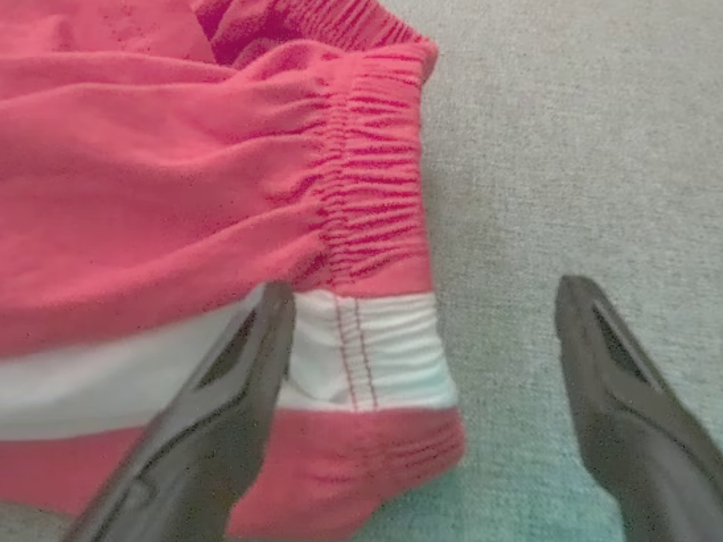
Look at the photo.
**Question:** How far does the surface at (539, 74) lie from the point of view of this shot, in inches?
**Answer:** ~8.9 in

**Question:** Which sits closer to the camera, the surface at (217, 283) or the surface at (210, 504), in this frame?
**Answer:** the surface at (210, 504)

**Question:** Which one is more in the foreground, the surface at (403, 493) or the surface at (517, 193)?
**Answer:** the surface at (403, 493)

**Question:** Determine whether the surface at (169, 384) is positioned at a distance of less than 10 in from the camera.
**Answer:** yes

**Question:** How much distance separates the camera from the surface at (591, 172), in inches?
**Answer:** ~7.4 in

